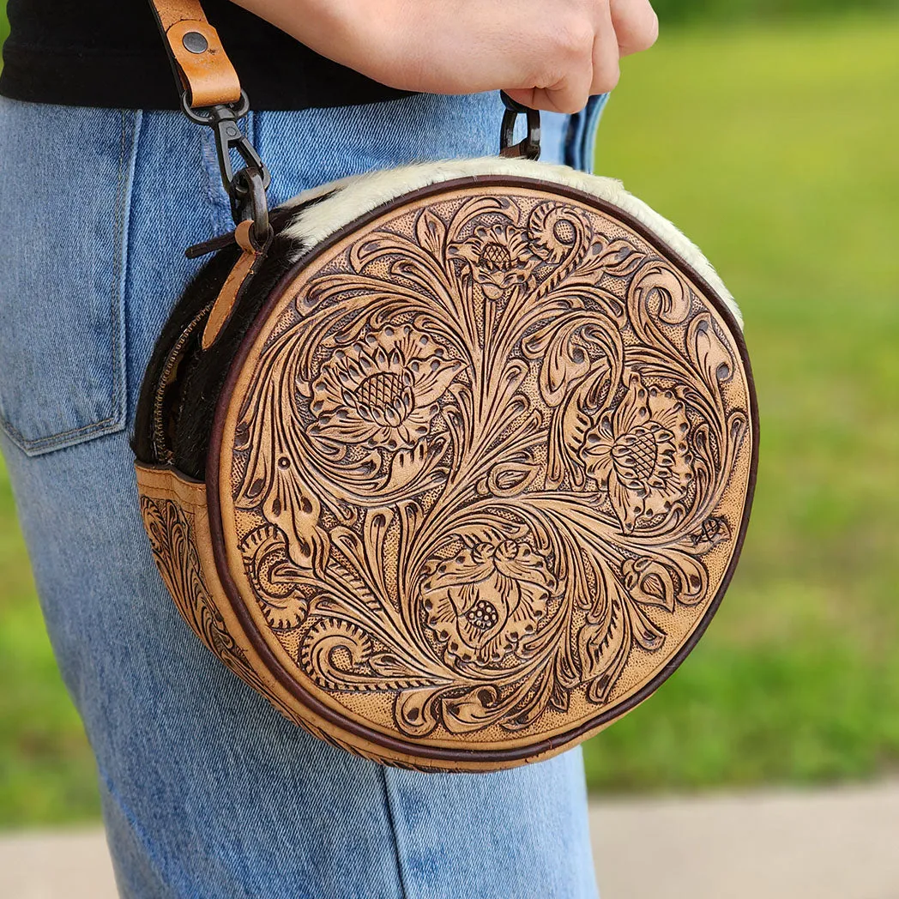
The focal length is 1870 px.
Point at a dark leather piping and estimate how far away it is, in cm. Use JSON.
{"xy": [220, 535], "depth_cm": 65.4}
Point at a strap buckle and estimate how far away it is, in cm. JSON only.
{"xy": [253, 166], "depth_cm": 66.8}
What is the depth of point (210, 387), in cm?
65.8
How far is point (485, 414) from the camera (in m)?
0.68
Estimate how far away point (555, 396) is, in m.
0.69
